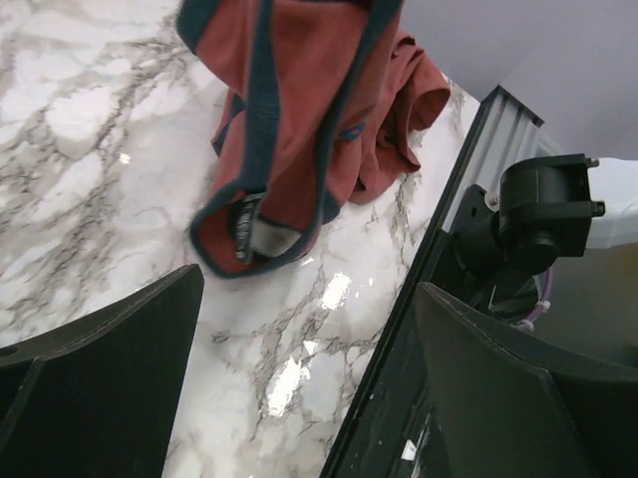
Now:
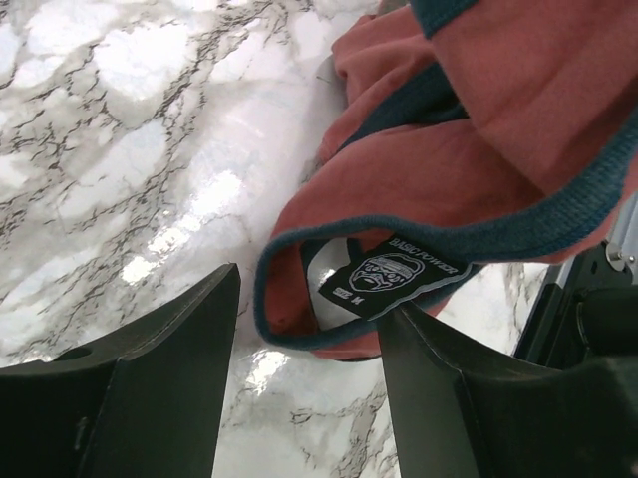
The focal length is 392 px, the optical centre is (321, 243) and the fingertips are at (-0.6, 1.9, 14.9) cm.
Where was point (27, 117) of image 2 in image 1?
[4, 162]
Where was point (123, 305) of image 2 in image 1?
[81, 273]
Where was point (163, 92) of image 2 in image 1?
[96, 132]
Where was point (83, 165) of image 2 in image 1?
[45, 188]
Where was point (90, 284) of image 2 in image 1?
[57, 261]
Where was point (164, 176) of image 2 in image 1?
[103, 188]
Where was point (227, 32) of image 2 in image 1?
[140, 85]
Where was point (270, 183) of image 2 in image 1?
[182, 183]
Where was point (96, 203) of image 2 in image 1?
[56, 210]
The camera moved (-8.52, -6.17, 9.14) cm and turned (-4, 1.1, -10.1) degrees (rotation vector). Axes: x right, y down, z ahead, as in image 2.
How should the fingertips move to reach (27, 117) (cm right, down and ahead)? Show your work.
Same point in image 1: (4, 162)
Lens distortion: small
Corrected for the turn = (4, 162) rotated by (4, -1.1, 10.1) degrees = (7, 74)
Parallax in y = 74 - 117 = -43 px
Pixels from centre = 74 - 243 = -169 px
Depth = (focal length * move down - pixels from centre * move ahead) / parallax = (392 * (-6.17) - (-169) * 9.14) / (-43) = (-2418.64 - (-1544.66)) / (-43) = -873.98 / (-43) = 20.3 cm
Right of the camera: about -15.4 cm
Down from the camera: about -6.6 cm
Offset = (right, down, depth) - fingertips = (-15.4, -6.6, 20.3) - (-0.6, 1.9, 14.9) = (-14.8, -8.5, 5.4) cm
Between the fingers? no
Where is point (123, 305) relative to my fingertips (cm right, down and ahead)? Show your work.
Same point in image 1: (81, 273)
Lens distortion: small
Corrected for the turn = (81, 273) rotated by (4, -1.1, 10.1) degrees = (71, 202)
Parallax in y = 202 - 305 = -103 px
Pixels from centre = 202 - 243 = -41 px
Depth = (focal length * move down - pixels from centre * move ahead) / parallax = (392 * (-6.17) - (-41) * 9.14) / (-103) = (-2418.64 - (-374.74)) / (-103) = -2043.9 / (-103) = 19.8 cm
Right of the camera = (x - centre x) * depth / focal length = (123 - 321) * 19.8 / 392 = -10.0 cm
Down from the camera = (y - centre y) * depth / focal length = (305 - 243) * 19.8 / 392 = 3.1 cm
Offset = (right, down, depth) - fingertips = (-10.0, 3.1, 19.8) - (-0.6, 1.9, 14.9) = (-9.4, 1.2, 4.9) cm
Between the fingers? no
